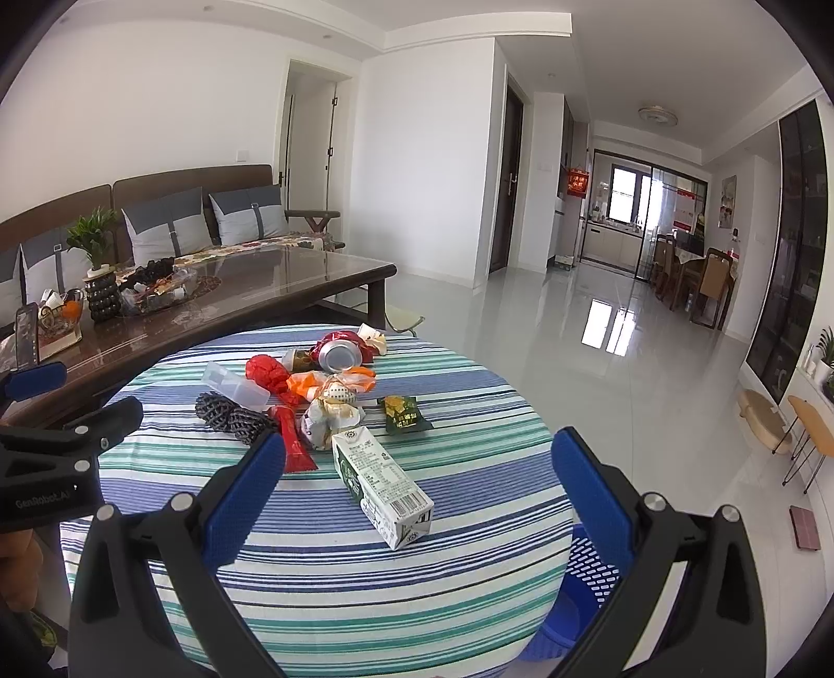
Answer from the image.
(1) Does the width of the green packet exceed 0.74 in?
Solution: yes
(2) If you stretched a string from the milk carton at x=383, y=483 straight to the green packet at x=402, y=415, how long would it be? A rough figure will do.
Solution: 6 in
